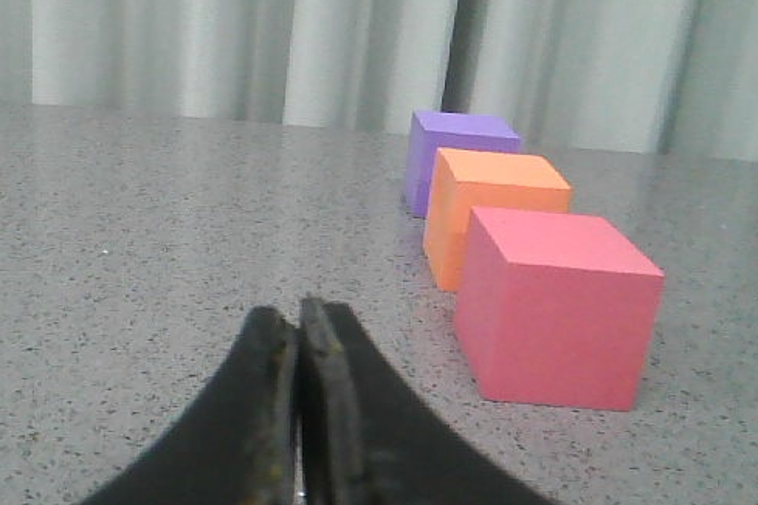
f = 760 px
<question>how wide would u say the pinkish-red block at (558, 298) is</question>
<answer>Around 82 millimetres.</answer>
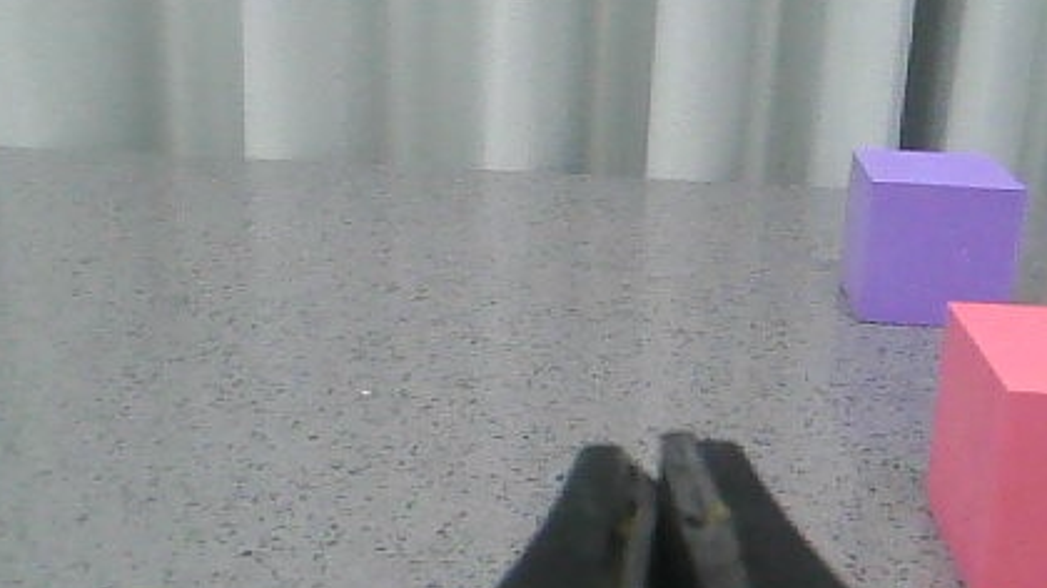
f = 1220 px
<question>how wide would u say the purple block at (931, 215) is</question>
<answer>Around 68 millimetres.</answer>
